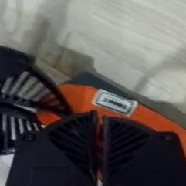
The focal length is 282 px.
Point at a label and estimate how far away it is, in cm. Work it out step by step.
Pixel: (115, 102)
Edge pixels: (95, 95), (133, 109)
Size in pixels = √((133 − 95)² + (109 − 95)²) = 40 px
True size ≈ 3.7 cm
Depth = focal length × true size / size in pixels = 282 × 3.7 / 40 = 26.1 cm
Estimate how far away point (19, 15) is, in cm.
33.9
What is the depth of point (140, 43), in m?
0.29
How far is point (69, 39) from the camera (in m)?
0.32
